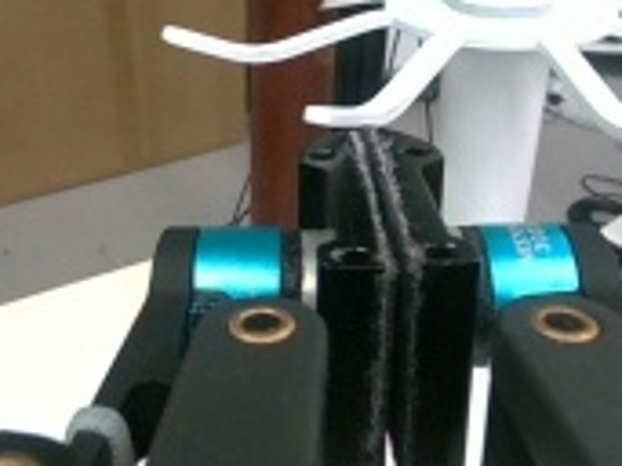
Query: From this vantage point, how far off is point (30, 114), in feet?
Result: ~6 feet.
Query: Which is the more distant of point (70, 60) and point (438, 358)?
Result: Point (70, 60).
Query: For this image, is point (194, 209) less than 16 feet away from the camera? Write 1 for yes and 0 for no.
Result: 1
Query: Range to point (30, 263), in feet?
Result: ~6 feet.
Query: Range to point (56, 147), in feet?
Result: ~6 feet.
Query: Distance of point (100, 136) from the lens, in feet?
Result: ~7 feet.
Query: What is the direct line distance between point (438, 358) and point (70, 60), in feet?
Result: ~6 feet.
